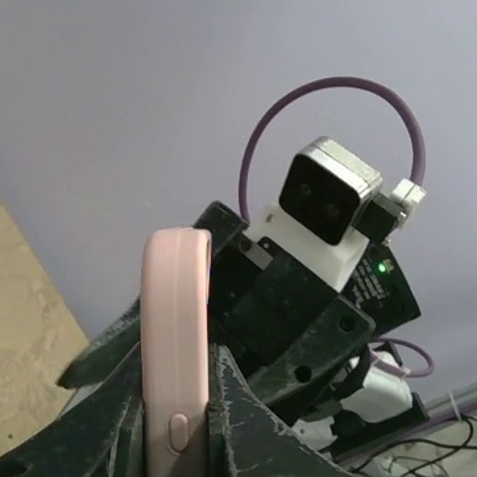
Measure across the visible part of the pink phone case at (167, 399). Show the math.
Physical span ≈ 1.2 cm
Edge pixels: (144, 399), (207, 400)
Apparent span = √((207 − 144)² + (400 − 399)²) = 63 px
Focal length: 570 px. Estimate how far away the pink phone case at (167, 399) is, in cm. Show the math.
Depth = focal length × physical span ÷ apparent span = 570 × 1.2 ÷ 63 = 10.9 cm
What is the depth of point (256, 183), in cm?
77.1
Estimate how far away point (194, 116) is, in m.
0.759
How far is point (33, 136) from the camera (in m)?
0.789
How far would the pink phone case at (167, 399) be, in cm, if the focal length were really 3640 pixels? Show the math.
Depth = focal length × physical span ÷ apparent span = 3640 × 1.2 ÷ 63 = 69.3 cm
